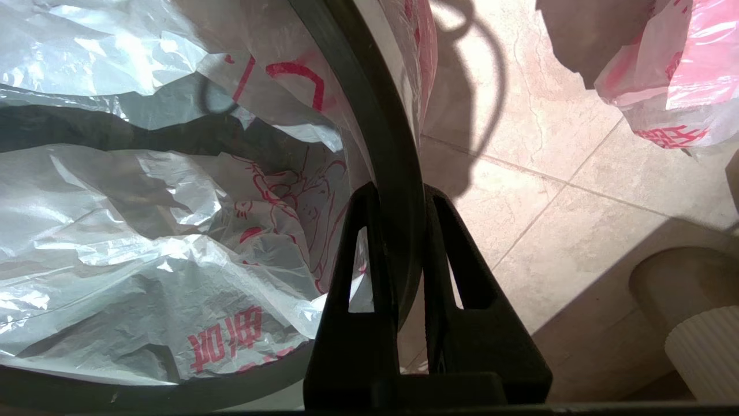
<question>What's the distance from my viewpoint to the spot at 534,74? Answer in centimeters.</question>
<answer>35.7 cm.</answer>
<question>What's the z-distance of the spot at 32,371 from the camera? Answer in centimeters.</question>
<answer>18.3 cm.</answer>
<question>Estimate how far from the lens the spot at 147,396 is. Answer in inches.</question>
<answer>7.5 in.</answer>
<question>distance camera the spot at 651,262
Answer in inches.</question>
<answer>20.8 in.</answer>
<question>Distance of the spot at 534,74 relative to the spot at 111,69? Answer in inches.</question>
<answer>13.4 in.</answer>
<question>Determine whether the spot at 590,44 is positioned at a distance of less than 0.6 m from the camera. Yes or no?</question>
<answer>Yes.</answer>
